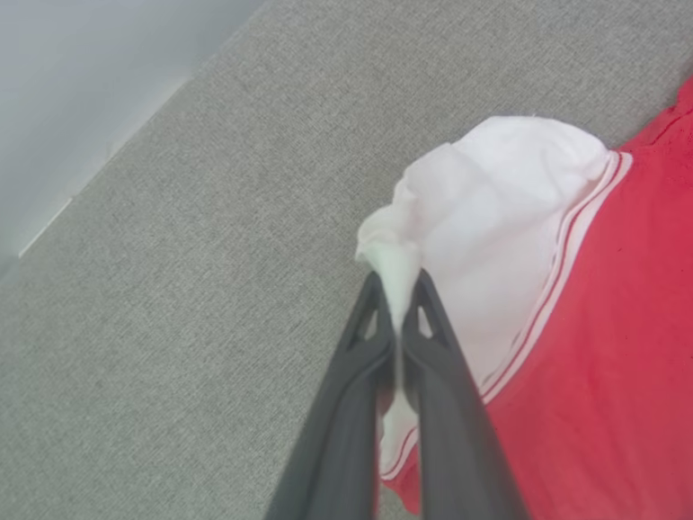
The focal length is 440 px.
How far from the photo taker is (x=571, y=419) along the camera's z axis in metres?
0.185

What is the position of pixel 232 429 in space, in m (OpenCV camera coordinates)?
(-0.053, 0.080, 0.221)

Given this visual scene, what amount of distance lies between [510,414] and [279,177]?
16.3 cm

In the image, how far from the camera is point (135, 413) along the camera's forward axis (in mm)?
235

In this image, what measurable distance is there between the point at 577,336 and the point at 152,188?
0.767 ft

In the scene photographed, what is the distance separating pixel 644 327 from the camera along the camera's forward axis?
0.182 m

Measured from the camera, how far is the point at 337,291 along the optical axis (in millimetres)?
218

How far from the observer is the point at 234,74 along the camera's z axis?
261 millimetres

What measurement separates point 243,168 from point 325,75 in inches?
2.66

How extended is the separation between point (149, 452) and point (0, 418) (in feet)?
0.297

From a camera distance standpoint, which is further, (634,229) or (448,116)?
(448,116)

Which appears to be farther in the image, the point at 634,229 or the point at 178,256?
the point at 178,256

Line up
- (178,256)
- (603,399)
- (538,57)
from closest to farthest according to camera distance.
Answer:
(603,399) < (538,57) < (178,256)

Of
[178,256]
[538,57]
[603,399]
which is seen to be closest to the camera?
[603,399]

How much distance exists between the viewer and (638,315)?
0.603ft

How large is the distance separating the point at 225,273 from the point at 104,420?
0.094m

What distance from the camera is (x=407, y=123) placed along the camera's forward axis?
8.78 inches

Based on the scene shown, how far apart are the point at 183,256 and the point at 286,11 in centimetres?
15.3

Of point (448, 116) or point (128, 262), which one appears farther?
point (128, 262)

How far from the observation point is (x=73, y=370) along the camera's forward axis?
0.818ft

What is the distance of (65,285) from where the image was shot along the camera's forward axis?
0.856 ft

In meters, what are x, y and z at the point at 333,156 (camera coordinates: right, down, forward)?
(-0.006, -0.054, 0.230)

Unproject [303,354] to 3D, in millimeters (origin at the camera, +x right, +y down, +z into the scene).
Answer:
(-20, 45, 217)
